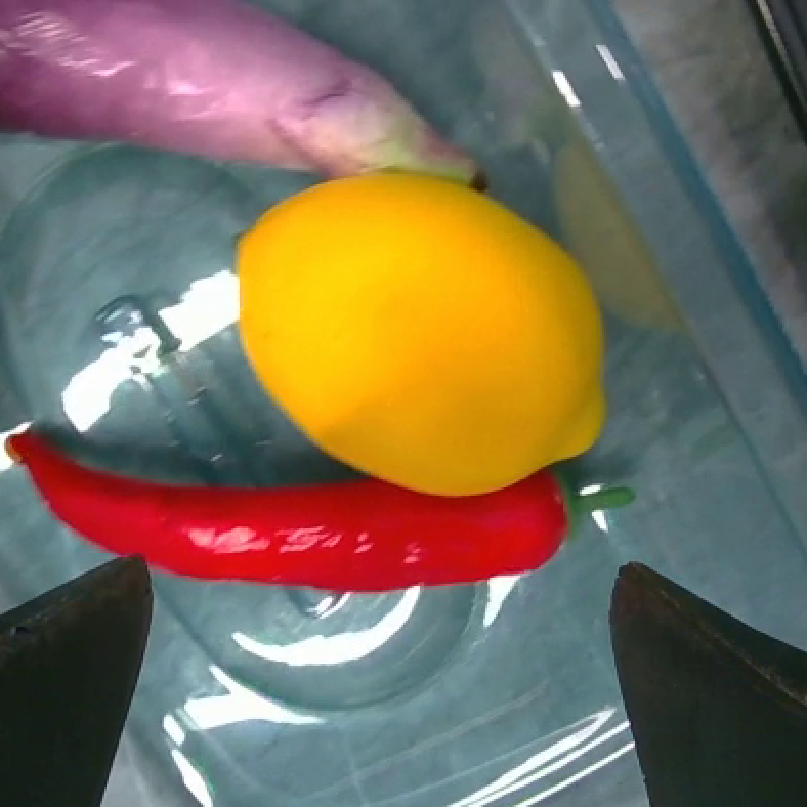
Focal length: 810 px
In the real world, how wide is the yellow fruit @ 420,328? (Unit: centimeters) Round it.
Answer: 8 cm
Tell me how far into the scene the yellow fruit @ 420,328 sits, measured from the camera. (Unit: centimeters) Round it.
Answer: I'd say 16 cm.
